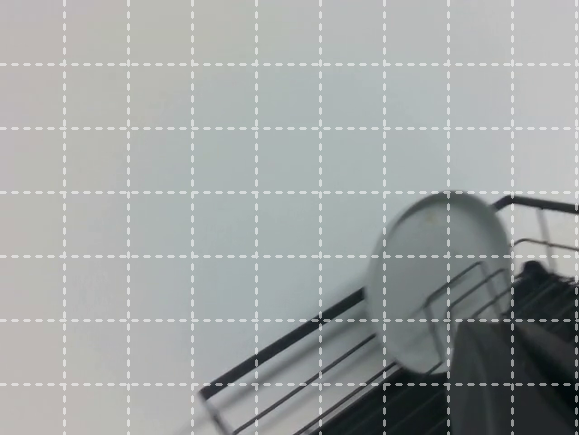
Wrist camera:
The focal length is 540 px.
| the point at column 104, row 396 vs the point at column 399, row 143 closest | The point at column 104, row 396 |
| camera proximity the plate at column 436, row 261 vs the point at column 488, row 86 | The plate at column 436, row 261 |
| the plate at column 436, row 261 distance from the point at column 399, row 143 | 150 mm |
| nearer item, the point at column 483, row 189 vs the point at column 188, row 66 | The point at column 188, row 66 |
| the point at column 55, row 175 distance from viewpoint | 474 mm |
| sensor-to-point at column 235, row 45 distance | 528 mm |
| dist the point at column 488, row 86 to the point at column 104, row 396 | 555 mm |
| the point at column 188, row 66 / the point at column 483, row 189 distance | 399 mm |
